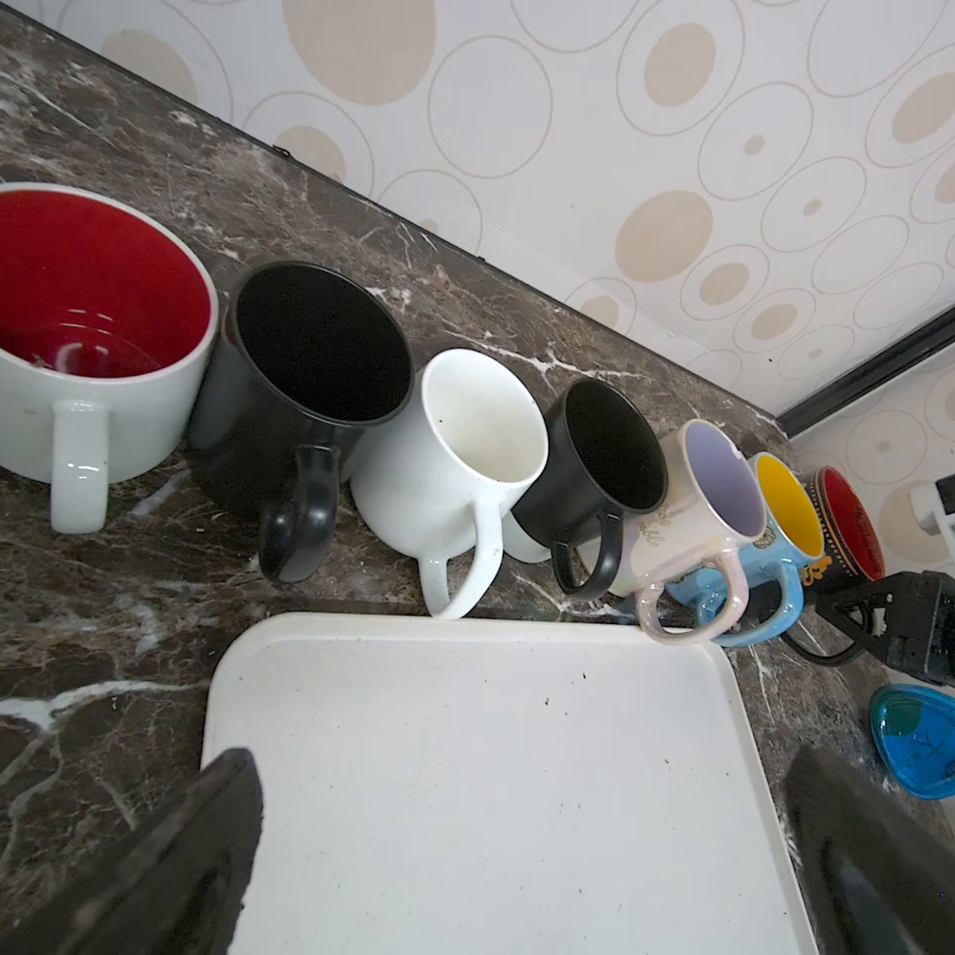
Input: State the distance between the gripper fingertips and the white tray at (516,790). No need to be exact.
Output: The white tray is 23cm away.
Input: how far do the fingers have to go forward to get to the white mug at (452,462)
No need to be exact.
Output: Roughly 17cm.
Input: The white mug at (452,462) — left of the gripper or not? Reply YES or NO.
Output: YES.
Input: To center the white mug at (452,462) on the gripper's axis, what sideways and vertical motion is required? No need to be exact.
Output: You'd move 3cm to the left and 2cm down.
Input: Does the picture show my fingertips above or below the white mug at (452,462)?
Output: In the picture, the fingertips are below the white mug at (452,462).
